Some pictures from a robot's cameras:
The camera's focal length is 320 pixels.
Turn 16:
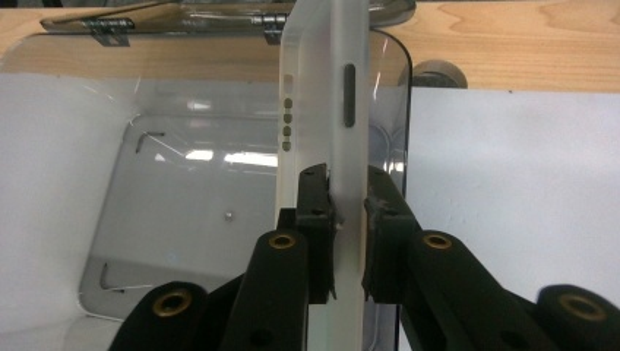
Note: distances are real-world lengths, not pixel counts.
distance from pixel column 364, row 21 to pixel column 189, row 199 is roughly 20.7 cm
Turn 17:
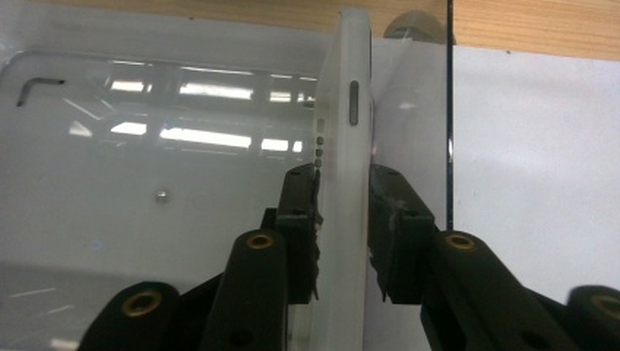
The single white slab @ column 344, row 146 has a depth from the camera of 8.8 cm.
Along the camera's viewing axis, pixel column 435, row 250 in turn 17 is 7.1 cm out.
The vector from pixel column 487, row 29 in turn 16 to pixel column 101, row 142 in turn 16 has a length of 34.6 cm.
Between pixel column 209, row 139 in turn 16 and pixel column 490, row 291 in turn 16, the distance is 23.7 cm.
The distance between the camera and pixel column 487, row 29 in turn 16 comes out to 26.7 cm.
